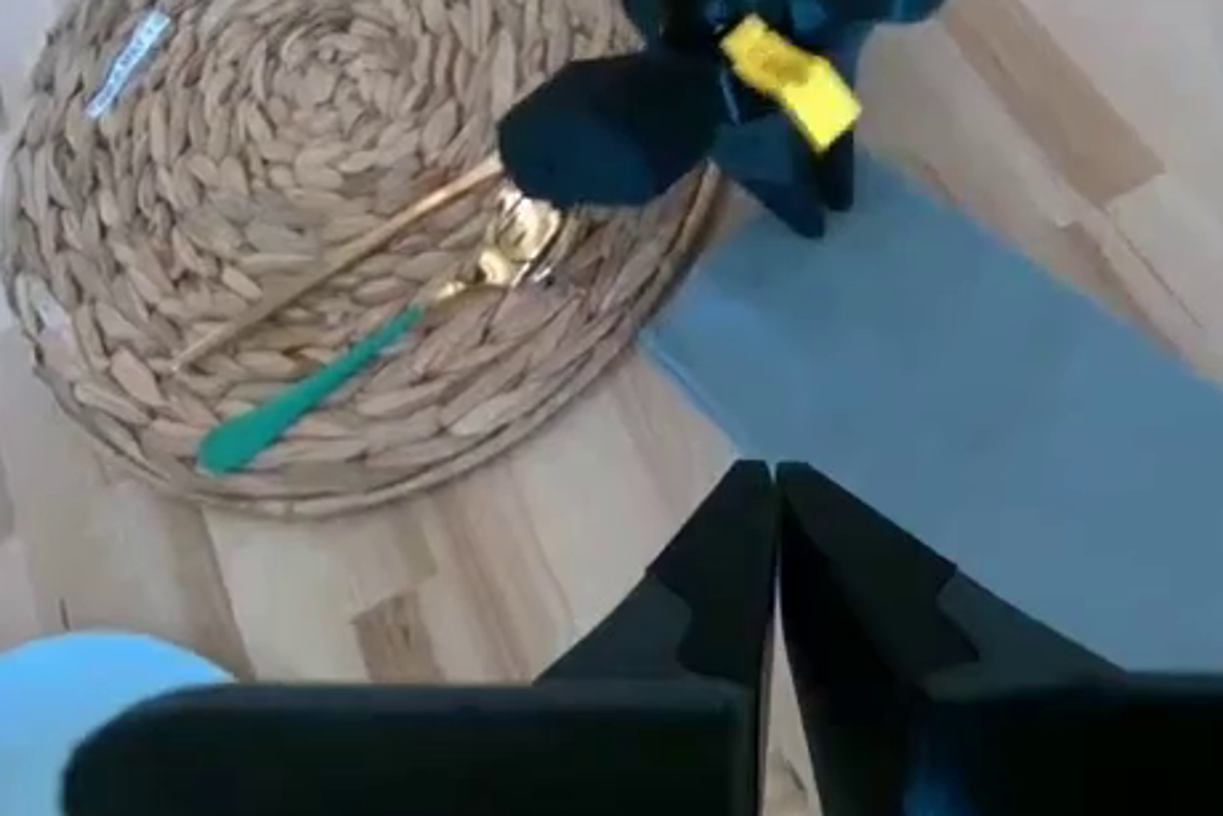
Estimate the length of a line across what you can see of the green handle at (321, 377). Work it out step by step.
True size: about 11.0 cm
Endpoints: (203, 467), (417, 305)
Size in pixels = sqrt((417 - 203)^2 + (467 - 305)^2) = 268 px
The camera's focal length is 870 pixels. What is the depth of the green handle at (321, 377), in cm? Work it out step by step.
Distance = focal length * true size / size in pixels = 870 * 11.0 / 268 = 35.7 cm
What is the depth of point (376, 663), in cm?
32.7
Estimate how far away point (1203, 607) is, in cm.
26.6
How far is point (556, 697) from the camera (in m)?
0.035
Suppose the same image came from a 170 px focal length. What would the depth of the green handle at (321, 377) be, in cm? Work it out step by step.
Distance = focal length * true size / size in pixels = 170 * 11.0 / 268 = 7.0 cm
